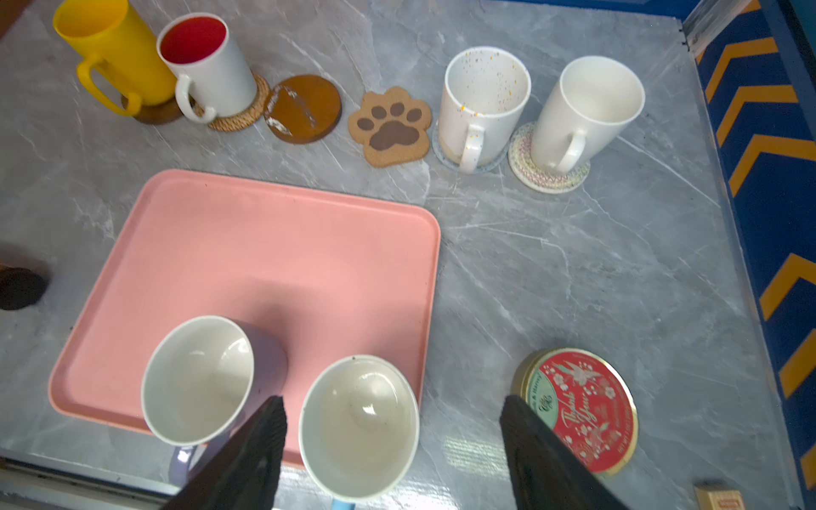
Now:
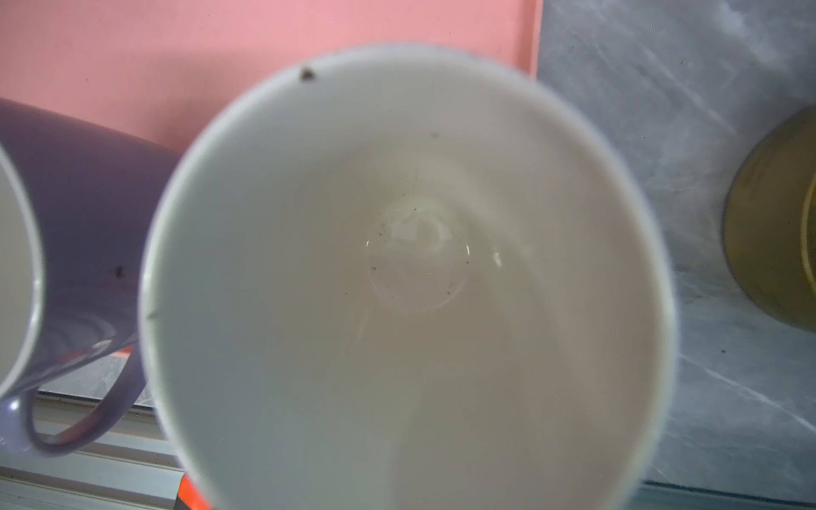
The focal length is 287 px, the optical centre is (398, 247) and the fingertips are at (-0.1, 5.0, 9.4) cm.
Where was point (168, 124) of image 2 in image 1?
[262, 314]
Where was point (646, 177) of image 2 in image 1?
[478, 372]
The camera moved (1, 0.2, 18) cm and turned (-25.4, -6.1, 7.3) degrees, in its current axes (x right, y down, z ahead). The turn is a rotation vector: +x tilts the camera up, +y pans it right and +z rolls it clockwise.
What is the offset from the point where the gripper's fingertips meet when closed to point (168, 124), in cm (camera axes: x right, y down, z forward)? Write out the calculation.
Match in image 1: (262, 314)
Lens distortion: small
Corrected for the turn = (262, 314) rotated by (25.4, 6.1, -7.3) degrees = (301, 199)
Disparity in x = 301 - 168 = 133 px
Pixels from centre = 301 - 398 = -97 px
Depth = (focal length * move right - pixels from centre * move ahead) / disparity = (287 * 1 - (-97) * 18) / 133 = (287 - (-1746)) / 133 = 2033 / 133 = 15.3 cm
Right of the camera ~ -12.2 cm
Down from the camera ~ -6.1 cm
Offset = (right, down, depth) - fingertips = (-12.2, -6.1, 15.3) - (-0.1, 5.0, 9.4) = (-12.1, -11.1, 5.9) cm
Between the fingers? no
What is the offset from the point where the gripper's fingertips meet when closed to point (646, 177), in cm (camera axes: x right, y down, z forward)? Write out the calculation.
Match in image 1: (478, 372)
Lens distortion: small
Corrected for the turn = (478, 372) rotated by (25.4, 6.1, -7.3) degrees = (512, 227)
Disparity in x = 512 - 646 = -134 px
Pixels from centre = 512 - 398 = 114 px
Depth = (focal length * move right - pixels from centre * move ahead) / disparity = (287 * 1 - 114 * 18) / (-134) = (287 - 2052) / (-134) = -1765 / (-134) = 13.2 cm
Right of the camera ~ 11.5 cm
Down from the camera ~ -3.0 cm
Offset = (right, down, depth) - fingertips = (11.5, -3.0, 13.2) - (-0.1, 5.0, 9.4) = (11.6, -8.0, 3.8) cm
Between the fingers? no
